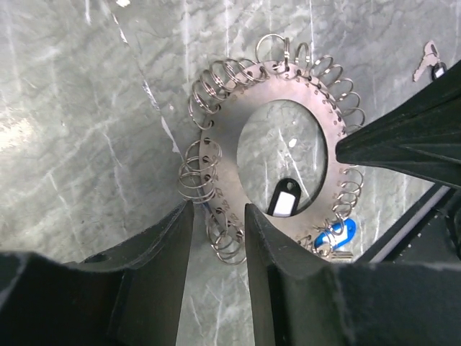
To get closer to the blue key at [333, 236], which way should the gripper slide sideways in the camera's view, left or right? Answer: right
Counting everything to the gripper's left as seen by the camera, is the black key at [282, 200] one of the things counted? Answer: no
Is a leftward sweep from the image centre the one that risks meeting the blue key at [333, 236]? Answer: no
